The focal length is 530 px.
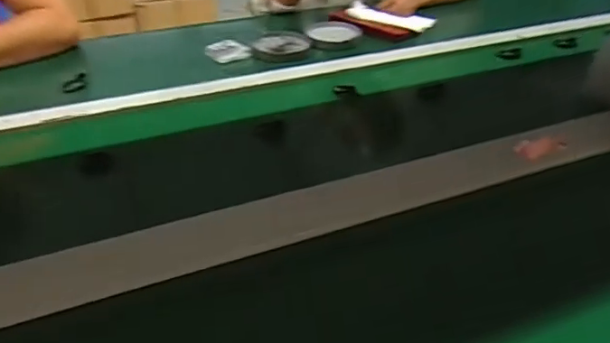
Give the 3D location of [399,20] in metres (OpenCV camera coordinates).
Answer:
(0.210, -0.334, 1.174)

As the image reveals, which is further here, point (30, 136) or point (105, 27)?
point (105, 27)

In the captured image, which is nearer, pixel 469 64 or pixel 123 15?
pixel 469 64

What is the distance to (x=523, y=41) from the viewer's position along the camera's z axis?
1.12 metres

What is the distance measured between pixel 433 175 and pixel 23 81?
2.492ft

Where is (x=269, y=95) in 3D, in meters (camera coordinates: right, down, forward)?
(-0.074, -0.161, 1.124)

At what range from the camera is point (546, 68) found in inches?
38.29

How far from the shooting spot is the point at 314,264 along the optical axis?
69.9 centimetres

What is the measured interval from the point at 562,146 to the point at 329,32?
1.655 ft

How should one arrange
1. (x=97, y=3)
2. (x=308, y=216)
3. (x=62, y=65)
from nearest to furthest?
(x=308, y=216) < (x=62, y=65) < (x=97, y=3)

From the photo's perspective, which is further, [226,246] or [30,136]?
[30,136]

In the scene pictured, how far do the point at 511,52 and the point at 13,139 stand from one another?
1028mm

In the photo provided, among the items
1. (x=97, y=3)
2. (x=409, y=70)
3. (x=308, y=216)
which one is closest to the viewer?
(x=308, y=216)

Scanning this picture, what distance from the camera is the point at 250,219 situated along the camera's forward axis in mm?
704

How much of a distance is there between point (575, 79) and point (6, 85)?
101.3 cm

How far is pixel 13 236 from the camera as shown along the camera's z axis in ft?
2.98

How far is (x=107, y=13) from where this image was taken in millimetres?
2180

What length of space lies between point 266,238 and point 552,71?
628mm

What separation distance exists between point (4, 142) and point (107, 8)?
1.25 metres

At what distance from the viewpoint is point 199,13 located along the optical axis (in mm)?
2327

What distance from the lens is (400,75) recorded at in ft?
3.87

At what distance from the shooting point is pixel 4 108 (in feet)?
3.13

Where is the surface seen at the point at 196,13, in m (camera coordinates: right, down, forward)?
(-0.473, -0.688, 2.323)
